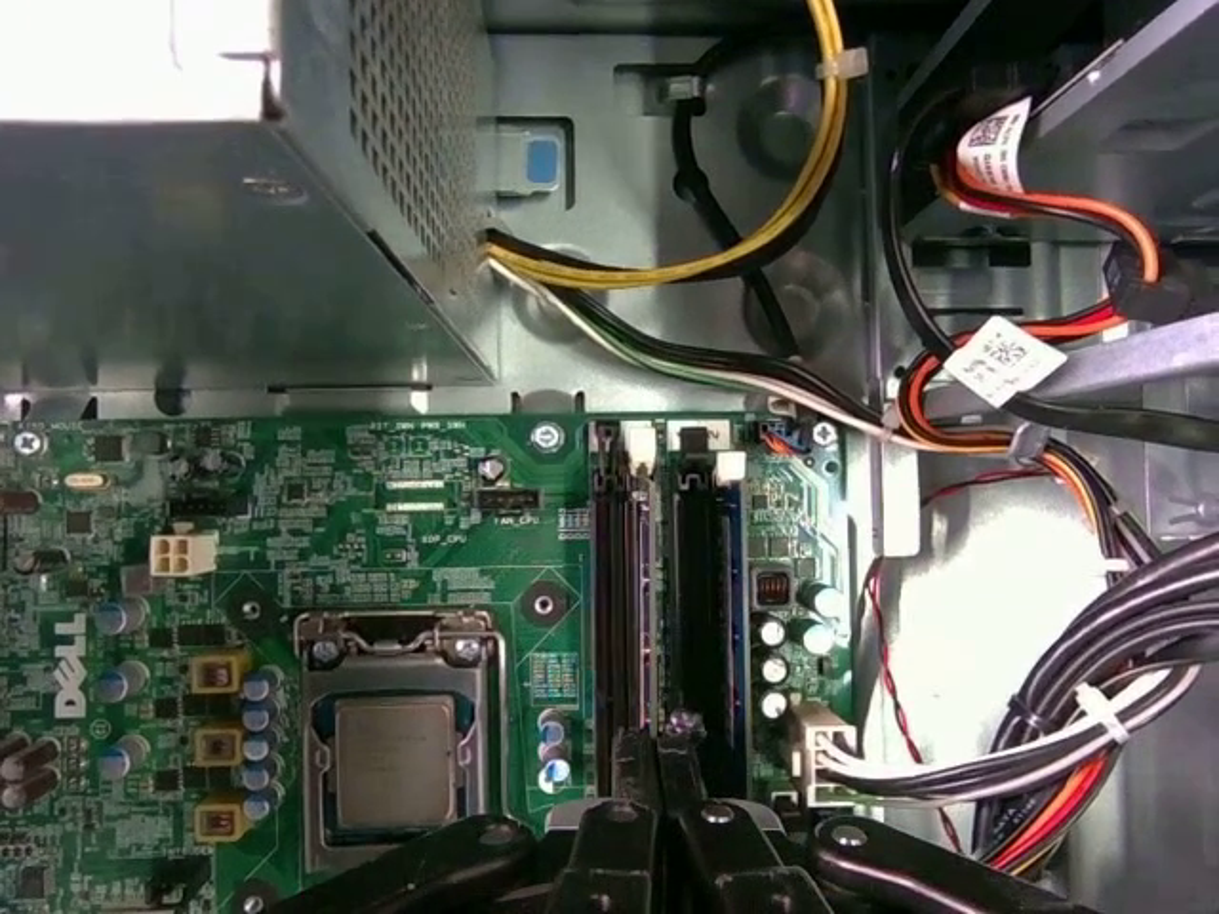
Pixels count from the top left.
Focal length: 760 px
the chip socket at (395, 741) width: 3cm
camera-to-green motherboard distance: 19cm
the chip socket at (395, 741) camera depth: 19cm
